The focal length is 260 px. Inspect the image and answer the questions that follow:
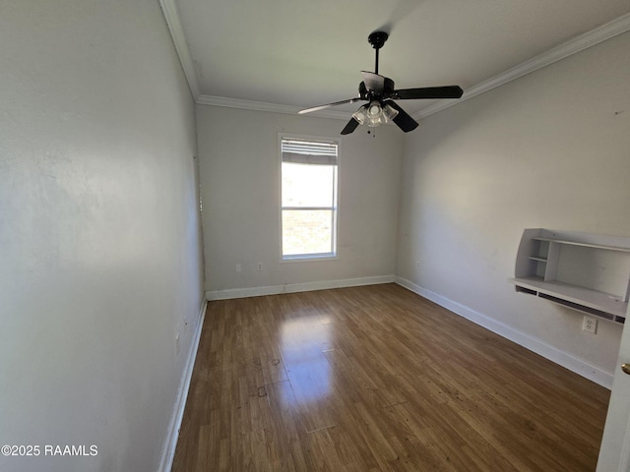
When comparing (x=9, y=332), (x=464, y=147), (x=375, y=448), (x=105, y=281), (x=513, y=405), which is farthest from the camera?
(x=464, y=147)

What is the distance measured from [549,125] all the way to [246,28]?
8.73 ft

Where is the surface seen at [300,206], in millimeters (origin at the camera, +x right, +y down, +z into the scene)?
(-212, -447, 3875)

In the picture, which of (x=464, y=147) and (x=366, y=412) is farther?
(x=464, y=147)

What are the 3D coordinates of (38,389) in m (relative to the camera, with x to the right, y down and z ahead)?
(-0.55, 0.31, 0.52)

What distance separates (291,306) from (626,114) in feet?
11.4

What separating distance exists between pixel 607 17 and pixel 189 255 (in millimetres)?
3674

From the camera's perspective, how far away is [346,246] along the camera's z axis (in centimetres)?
415

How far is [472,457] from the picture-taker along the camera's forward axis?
1450 millimetres

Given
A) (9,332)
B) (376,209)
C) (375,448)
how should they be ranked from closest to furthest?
(9,332) < (375,448) < (376,209)

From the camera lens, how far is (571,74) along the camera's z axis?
212cm

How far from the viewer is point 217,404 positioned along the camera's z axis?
1795 mm

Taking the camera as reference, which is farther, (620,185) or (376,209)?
(376,209)

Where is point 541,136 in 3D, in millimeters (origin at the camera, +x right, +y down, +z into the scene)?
(2037, -897, 2338)

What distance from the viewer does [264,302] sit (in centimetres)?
355

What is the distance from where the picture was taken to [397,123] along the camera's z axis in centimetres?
232

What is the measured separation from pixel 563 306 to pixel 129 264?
311cm

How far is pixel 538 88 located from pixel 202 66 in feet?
10.3

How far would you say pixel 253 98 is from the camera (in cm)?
329

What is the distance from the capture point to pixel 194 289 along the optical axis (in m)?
2.64

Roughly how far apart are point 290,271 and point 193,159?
6.51 ft

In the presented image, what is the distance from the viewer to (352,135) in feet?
12.9

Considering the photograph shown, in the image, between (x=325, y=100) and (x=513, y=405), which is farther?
(x=325, y=100)
